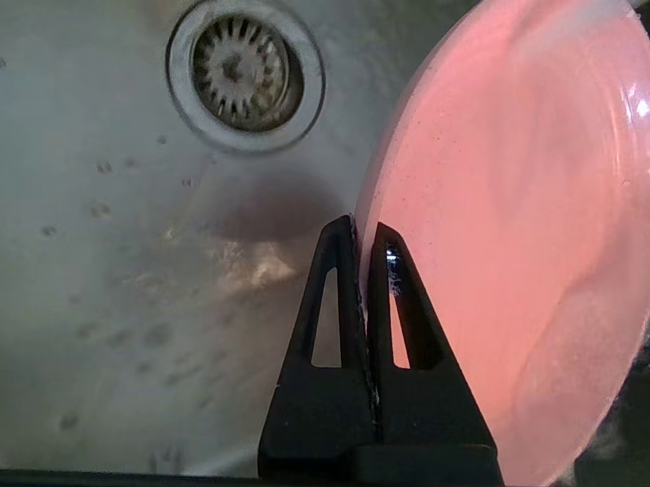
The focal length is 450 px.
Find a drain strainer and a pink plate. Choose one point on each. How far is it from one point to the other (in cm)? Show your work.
Drain strainer: at (242, 59), depth ≈ 29.7 cm
Pink plate: at (519, 177), depth ≈ 17.7 cm
Difference in the image plane ≈ 16.2 cm
Depth difference = 29.7 - 17.7 = 12.0 cm
Total distance = √(difference in the image plane² + depth difference²) = √(16.2² + 12.0²) = 20.2 cm
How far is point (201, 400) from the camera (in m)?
0.29
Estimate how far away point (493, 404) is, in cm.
19.1
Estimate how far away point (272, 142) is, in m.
0.31
